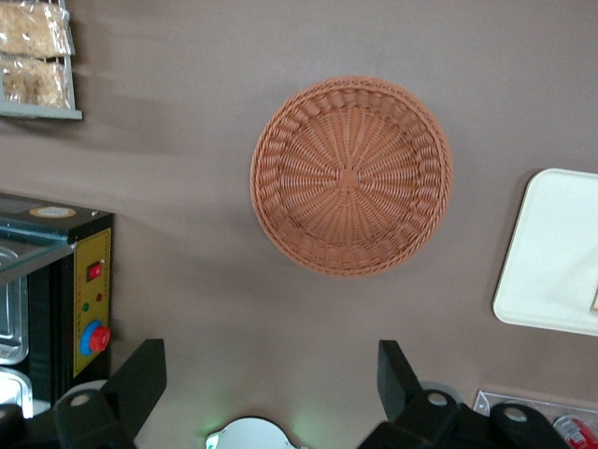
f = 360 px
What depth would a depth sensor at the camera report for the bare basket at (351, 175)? About 56.7 cm
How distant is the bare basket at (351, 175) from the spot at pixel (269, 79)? About 19.2 cm
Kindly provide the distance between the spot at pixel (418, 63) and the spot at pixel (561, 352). About 55.3 cm
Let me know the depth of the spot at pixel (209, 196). About 60.1 cm
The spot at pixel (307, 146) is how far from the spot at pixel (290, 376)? About 42.2 cm
